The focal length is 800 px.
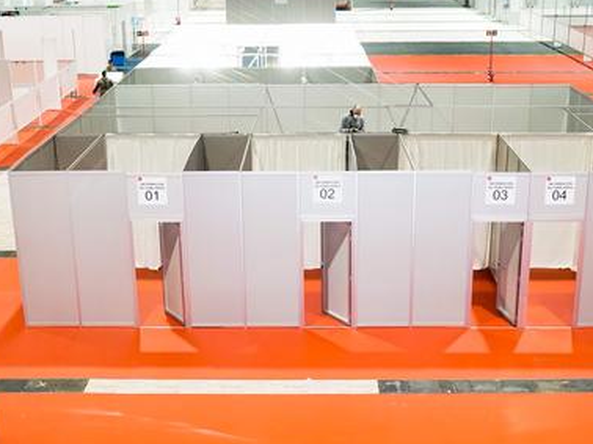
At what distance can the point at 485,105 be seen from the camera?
14747 mm

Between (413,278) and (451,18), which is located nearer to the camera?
(413,278)

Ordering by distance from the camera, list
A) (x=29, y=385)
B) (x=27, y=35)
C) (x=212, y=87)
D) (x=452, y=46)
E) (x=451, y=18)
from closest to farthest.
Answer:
(x=29, y=385), (x=212, y=87), (x=27, y=35), (x=452, y=46), (x=451, y=18)

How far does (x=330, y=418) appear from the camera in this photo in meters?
8.65

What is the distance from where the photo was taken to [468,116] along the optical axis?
14836 millimetres

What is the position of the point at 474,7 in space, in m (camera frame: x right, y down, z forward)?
(10.29, -12.52, 47.29)

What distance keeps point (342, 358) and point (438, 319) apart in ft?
4.98

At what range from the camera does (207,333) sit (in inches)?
408

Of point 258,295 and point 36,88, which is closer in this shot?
point 258,295

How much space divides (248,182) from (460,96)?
653 centimetres

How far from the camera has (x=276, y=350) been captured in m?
9.99

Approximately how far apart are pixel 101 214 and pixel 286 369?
118 inches

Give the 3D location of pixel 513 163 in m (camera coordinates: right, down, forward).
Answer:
(3.11, -0.85, 11.87)

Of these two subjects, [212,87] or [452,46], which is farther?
[452,46]

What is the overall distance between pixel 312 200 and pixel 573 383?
3621mm

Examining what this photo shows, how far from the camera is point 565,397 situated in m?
9.16

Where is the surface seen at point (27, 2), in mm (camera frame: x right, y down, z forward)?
(-12369, -10119, 35441)

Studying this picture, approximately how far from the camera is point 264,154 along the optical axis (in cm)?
1227

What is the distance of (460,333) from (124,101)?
25.9ft

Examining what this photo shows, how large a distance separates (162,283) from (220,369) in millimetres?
2349

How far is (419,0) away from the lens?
52572mm

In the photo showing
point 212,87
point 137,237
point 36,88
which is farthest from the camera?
point 36,88

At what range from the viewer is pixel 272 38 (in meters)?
22.8
